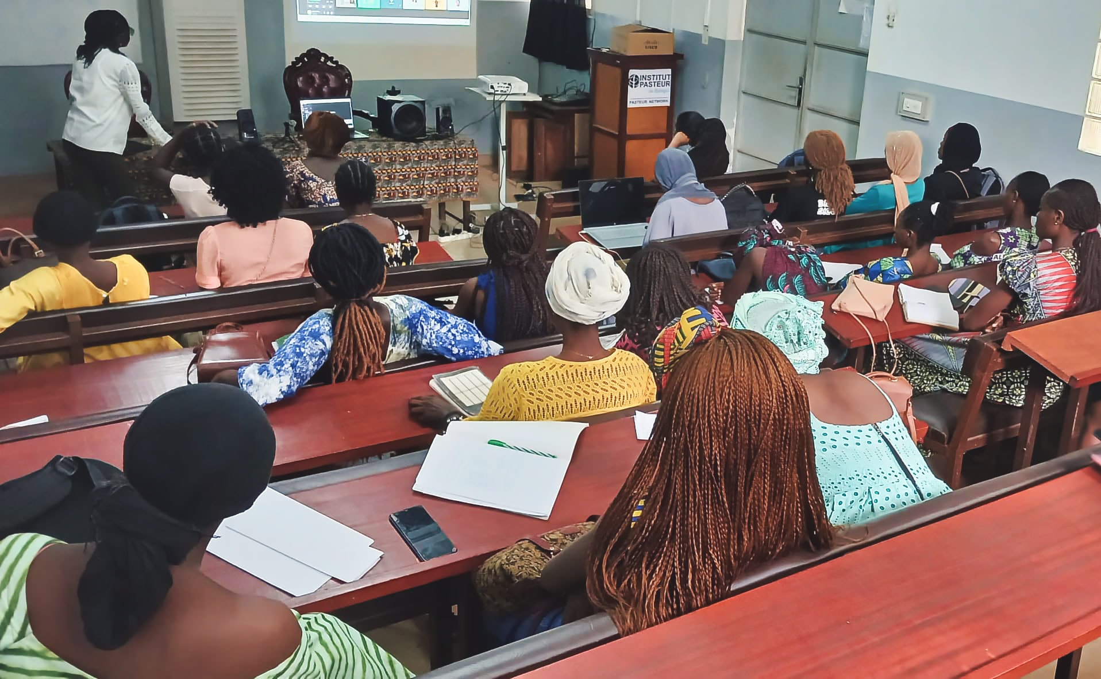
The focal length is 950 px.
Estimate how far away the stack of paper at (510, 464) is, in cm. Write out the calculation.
Endpoints: (431, 443), (566, 471)
Actual size ≈ 28.2 cm
Apparent size = √((566 − 431)² + (471 − 443)²) = 138 px
Distance from the camera = focal length × actual size ÷ apparent size = 950 × 28.2 ÷ 138 = 194.1 cm
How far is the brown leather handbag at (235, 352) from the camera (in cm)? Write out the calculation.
Endpoints: (186, 373), (270, 343)
Actual size ≈ 21.8 cm
Apparent size = √((270 − 186)² + (373 − 343)²) = 89 px
Distance from the camera = focal length × actual size ÷ apparent size = 950 × 21.8 ÷ 89 = 232.7 cm
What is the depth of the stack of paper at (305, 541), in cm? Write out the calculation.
Endpoints: (233, 516), (358, 579)
Actual size ≈ 24.9 cm
Apparent size = √((358 − 233)² + (579 − 516)²) = 140 px
Distance from the camera = focal length × actual size ÷ apparent size = 950 × 24.9 ÷ 140 = 169.0 cm
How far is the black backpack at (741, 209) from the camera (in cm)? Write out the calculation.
Endpoints: (737, 184), (749, 227)
Actual size ≈ 20.2 cm
Apparent size = √((749 − 737)² + (227 − 184)²) = 45 px
Distance from the camera = focal length × actual size ÷ apparent size = 950 × 20.2 ÷ 45 = 426.4 cm
